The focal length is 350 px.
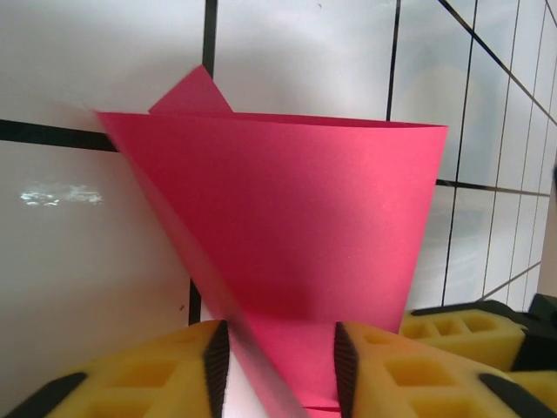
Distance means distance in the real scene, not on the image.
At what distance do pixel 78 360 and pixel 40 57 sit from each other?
67mm

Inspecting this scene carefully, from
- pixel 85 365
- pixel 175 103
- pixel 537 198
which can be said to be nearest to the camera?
pixel 85 365

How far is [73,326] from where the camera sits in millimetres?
79

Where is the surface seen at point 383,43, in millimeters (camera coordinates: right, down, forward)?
(48, -75, 154)

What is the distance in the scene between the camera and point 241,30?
0.332 feet

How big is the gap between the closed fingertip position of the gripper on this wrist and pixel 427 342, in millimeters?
64

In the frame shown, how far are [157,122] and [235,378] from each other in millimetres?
86

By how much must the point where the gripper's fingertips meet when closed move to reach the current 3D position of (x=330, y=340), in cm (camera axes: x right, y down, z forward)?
(1.5, 0.6, 1.2)

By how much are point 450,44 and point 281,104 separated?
0.489ft

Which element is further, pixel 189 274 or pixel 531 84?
pixel 531 84

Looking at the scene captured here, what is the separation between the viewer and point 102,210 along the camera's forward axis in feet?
0.26

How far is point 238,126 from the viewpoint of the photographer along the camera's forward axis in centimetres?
7.9

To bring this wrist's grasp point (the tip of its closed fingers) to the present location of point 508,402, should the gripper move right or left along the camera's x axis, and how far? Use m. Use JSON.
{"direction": "right", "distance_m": 0.037}

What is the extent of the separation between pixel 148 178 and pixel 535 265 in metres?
0.58

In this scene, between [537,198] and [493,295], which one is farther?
[537,198]

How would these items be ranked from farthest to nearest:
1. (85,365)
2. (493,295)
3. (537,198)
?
(537,198), (493,295), (85,365)

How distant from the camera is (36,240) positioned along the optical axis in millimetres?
72

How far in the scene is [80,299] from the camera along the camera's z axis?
0.08 meters

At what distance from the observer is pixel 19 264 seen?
0.07 metres

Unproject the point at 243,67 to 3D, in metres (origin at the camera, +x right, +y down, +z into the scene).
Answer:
(-0.010, -0.043, 0.103)

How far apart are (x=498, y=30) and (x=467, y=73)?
7.2 centimetres

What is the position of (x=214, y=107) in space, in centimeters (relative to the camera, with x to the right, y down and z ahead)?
(-1.7, -2.9, 9.6)

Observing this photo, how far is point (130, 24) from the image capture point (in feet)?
0.26

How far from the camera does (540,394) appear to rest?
3.86 inches

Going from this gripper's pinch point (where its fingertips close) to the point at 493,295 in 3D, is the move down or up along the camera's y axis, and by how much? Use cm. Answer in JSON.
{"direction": "down", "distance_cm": 5.0}

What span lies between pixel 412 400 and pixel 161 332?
6.6cm

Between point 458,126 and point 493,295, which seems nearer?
point 458,126
